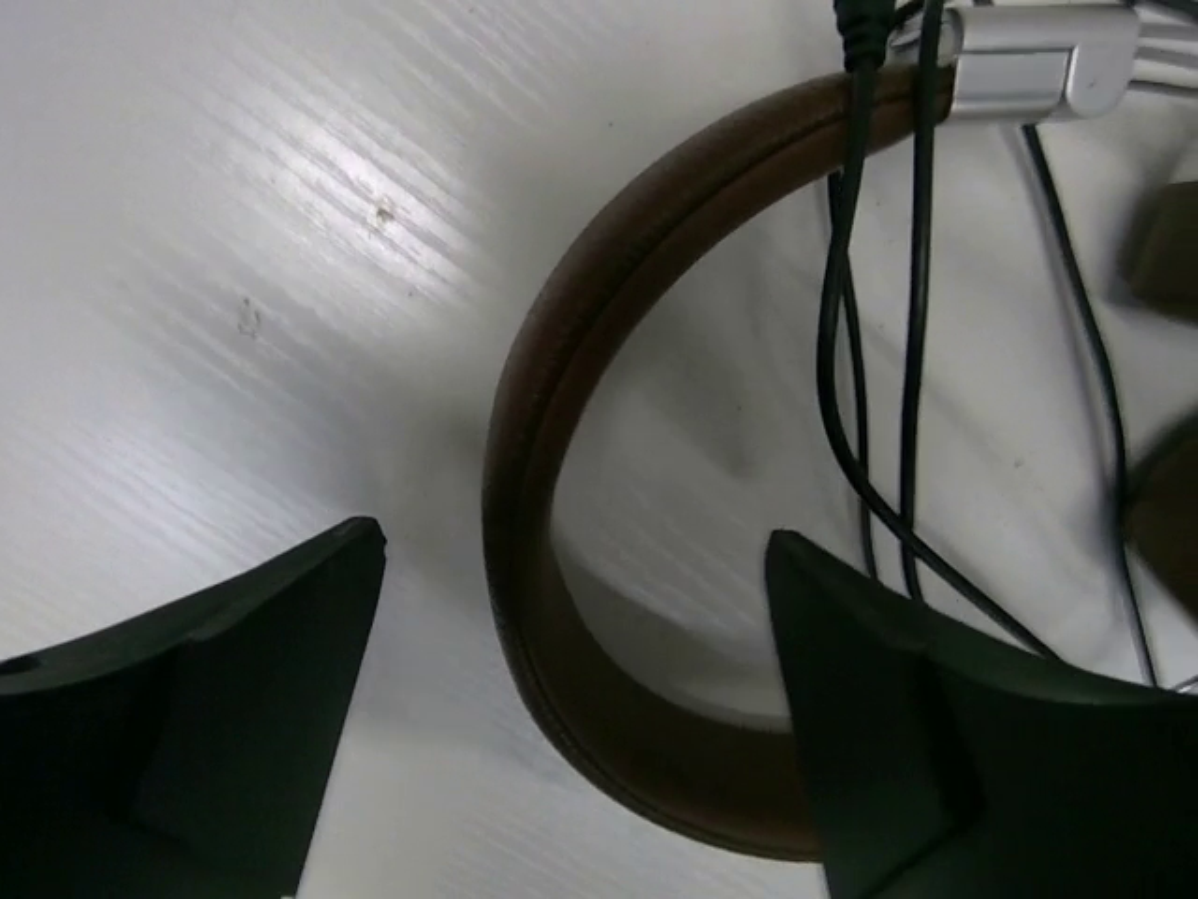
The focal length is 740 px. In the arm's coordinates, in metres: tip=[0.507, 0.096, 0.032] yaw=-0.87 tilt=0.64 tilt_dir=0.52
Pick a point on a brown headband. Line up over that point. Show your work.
Brown headband: pixel (534, 564)
Spot straight below the gripper: (564, 517)
Error right in the image ≈ -0.008 m
Error up in the image ≈ 0.005 m, after correcting for the viewing angle (in raw pixels, the point is below the landing spot)
Image right, in the arm's axes = (cos(yaw), sin(yaw)) = (cos(-0.87), sin(-0.87)) = (0.645, -0.764)
Image up, in the arm's axes = (-sin(yaw), cos(yaw)) = (0.764, 0.645)
Move = error right · image right + error up · image up = -0.008 · (0.645, -0.764) + 0.005 · (0.764, 0.645) = (-0.001, 0.009) m
Goal = tip + move = (0.507, 0.096) + (-0.001, 0.009) = (0.506, 0.105) m
Length of the move = √((-0.001)² + 0.009²) = 0.009 m
Lined up before the move (within 0.02 m)? 0.009 < 0.02, so yes
